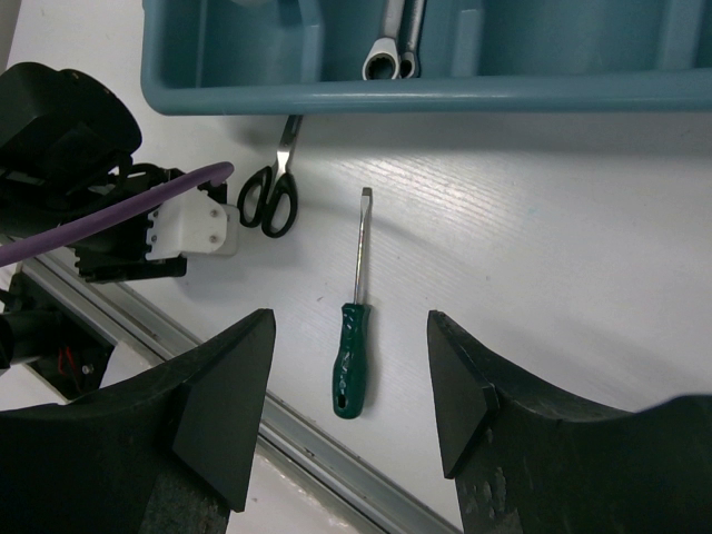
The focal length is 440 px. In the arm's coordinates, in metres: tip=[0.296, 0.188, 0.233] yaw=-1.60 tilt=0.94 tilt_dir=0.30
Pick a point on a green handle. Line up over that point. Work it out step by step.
Green handle: pixel (352, 366)
Going straight down, the gripper lands at: (470, 287)
Offset right in the picture ≈ -0.093 m
Offset up in the picture ≈ -0.066 m
Picture right, in the arm's axes = (cos(yaw), sin(yaw)) = (cos(-1.60), sin(-1.60)) = (-0.029, -1.000)
Picture up, in the arm's axes = (-sin(yaw), cos(yaw)) = (1.000, -0.029)
Move = offset right · picture right + offset up · picture up = -0.093 · (-0.029, -1.000) + (-0.066) · (1.000, -0.029) = (-0.063, 0.095) m
Goal = tip + move = (0.296, 0.188) + (-0.063, 0.095) = (0.233, 0.283) m
Length of the move = √((-0.063)² + 0.095²) = 0.114 m
Lined up before the move (within 0.02 m)? 0.114 ≥ 0.02, so no
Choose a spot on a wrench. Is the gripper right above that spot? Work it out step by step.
Wrench: pixel (382, 66)
Going straight down, the gripper lands at: (470, 287)
Offset right in the picture ≈ -0.066 m
Offset up in the picture ≈ 0.179 m
Picture right, in the arm's axes = (cos(yaw), sin(yaw)) = (cos(-1.60), sin(-1.60)) = (-0.029, -1.000)
Picture up, in the arm's axes = (-sin(yaw), cos(yaw)) = (1.000, -0.029)
Move = offset right · picture right + offset up · picture up = -0.066 · (-0.029, -1.000) + 0.179 · (1.000, -0.029) = (0.181, 0.061) m
Goal = tip + move = (0.296, 0.188) + (0.181, 0.061) = (0.477, 0.249) m
Length of the move = √(0.181² + 0.061²) = 0.191 m
Lined up (within 0.02 m)? 0.191 ≥ 0.02, so no
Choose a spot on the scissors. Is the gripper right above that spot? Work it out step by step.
Scissors: pixel (285, 186)
Going straight down, the gripper lands at: (470, 287)
Offset right in the picture ≈ -0.166 m
Offset up in the picture ≈ 0.090 m
Picture right, in the arm's axes = (cos(yaw), sin(yaw)) = (cos(-1.60), sin(-1.60)) = (-0.029, -1.000)
Picture up, in the arm's axes = (-sin(yaw), cos(yaw)) = (1.000, -0.029)
Move = offset right · picture right + offset up · picture up = -0.166 · (-0.029, -1.000) + 0.090 · (1.000, -0.029) = (0.095, 0.163) m
Goal = tip + move = (0.296, 0.188) + (0.095, 0.163) = (0.391, 0.351) m
Length of the move = √(0.095² + 0.163²) = 0.189 m
Lined up (within 0.02 m)? 0.189 ≥ 0.02, so no
